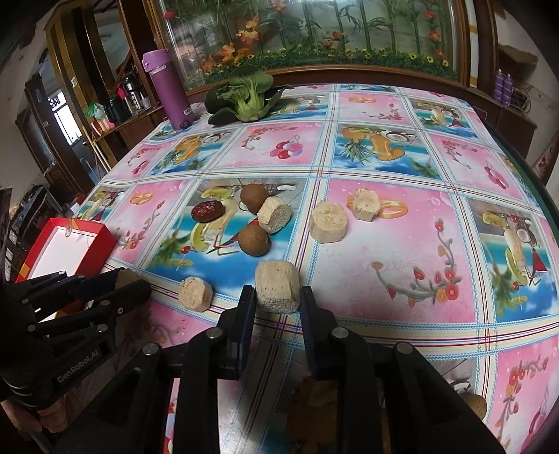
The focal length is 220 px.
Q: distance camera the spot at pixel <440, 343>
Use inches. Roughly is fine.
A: 4 inches
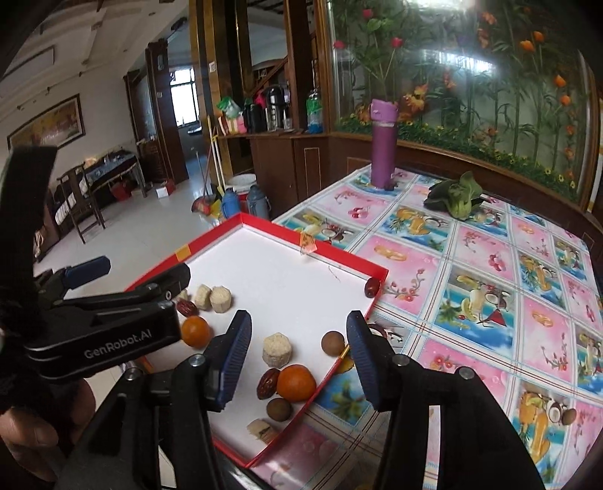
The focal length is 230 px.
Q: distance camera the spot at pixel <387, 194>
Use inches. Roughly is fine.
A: 20 inches
